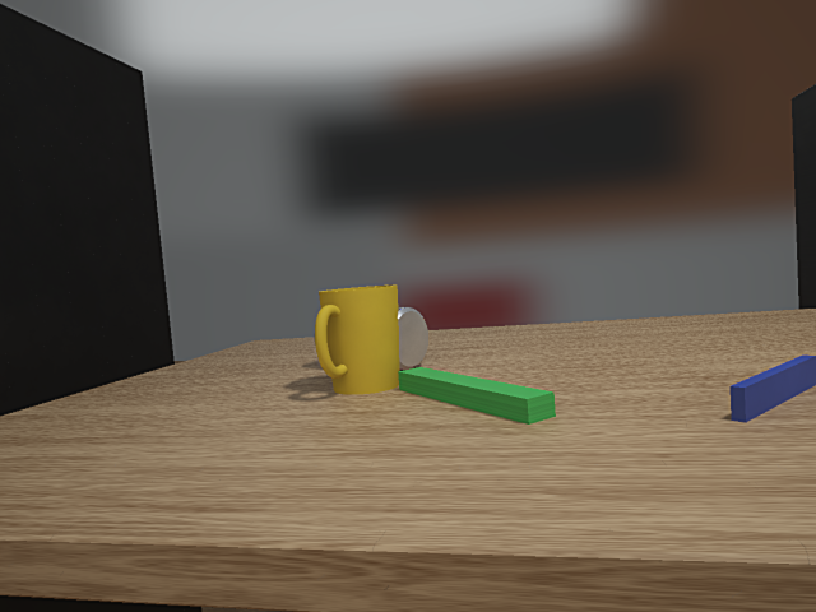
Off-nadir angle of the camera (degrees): 86
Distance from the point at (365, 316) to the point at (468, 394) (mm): 122
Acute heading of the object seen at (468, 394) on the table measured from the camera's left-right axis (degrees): 58
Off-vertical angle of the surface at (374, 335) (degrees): 4
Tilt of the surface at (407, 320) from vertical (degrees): 1
